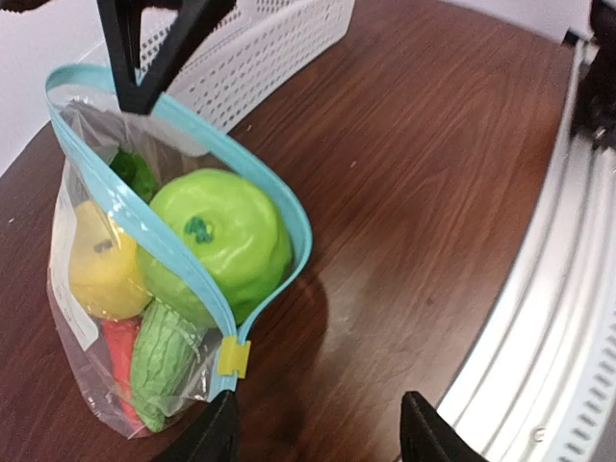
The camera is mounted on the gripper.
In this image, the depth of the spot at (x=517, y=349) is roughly 185 mm.
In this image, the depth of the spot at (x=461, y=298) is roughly 209 mm.
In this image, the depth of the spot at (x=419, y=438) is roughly 73 mm.
